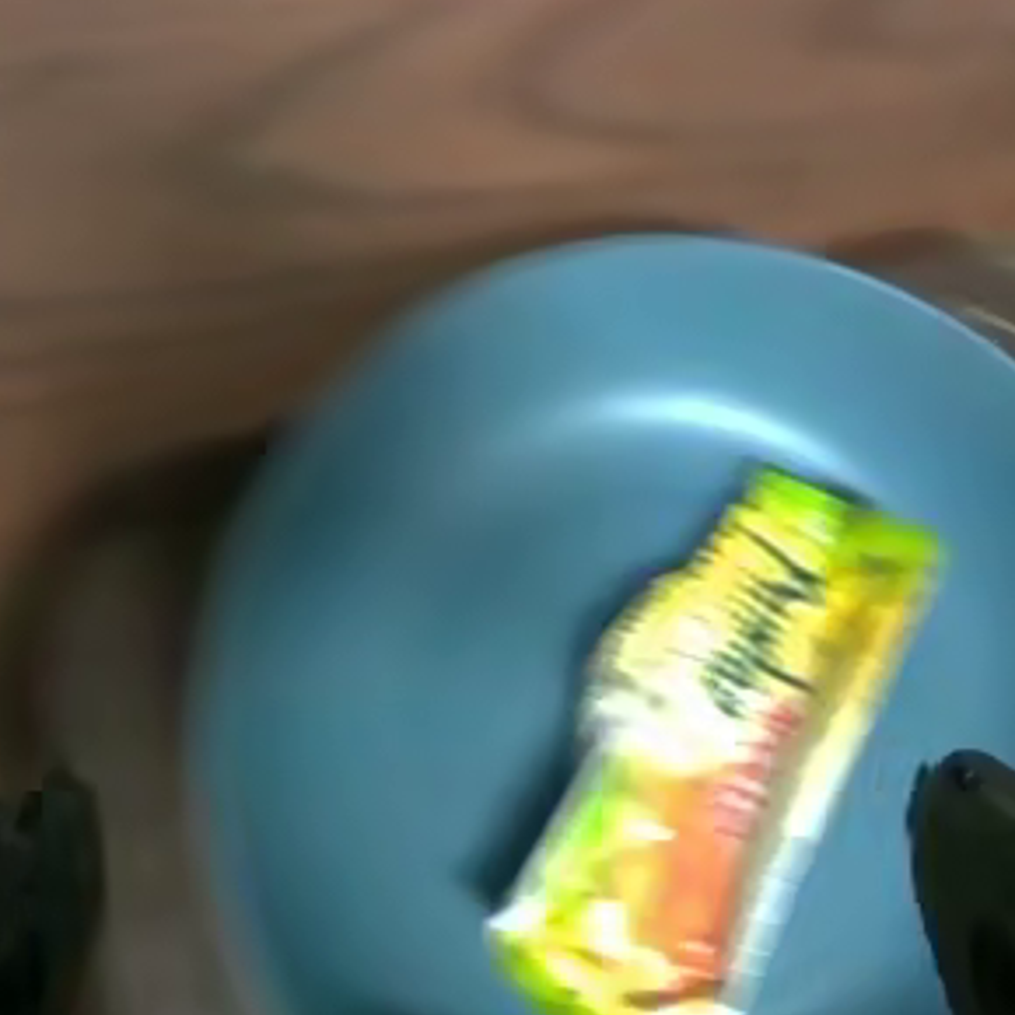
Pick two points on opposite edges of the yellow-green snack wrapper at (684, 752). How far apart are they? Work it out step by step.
Actual size ≈ 5.3 cm
Edges: (590, 711), (823, 814)
Apparent size = √((823 − 590)² + (814 − 711)²) = 255 px
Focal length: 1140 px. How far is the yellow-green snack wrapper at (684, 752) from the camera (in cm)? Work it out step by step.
Distance = focal length × actual size / apparent size = 1140 × 5.3 / 255 = 23.7 cm
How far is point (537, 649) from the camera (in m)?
0.26
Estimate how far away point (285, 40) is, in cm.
31.8
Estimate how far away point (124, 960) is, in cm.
22.7
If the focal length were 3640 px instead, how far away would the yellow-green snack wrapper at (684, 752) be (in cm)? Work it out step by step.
Distance = focal length × actual size / apparent size = 3640 × 5.3 / 255 = 75.7 cm
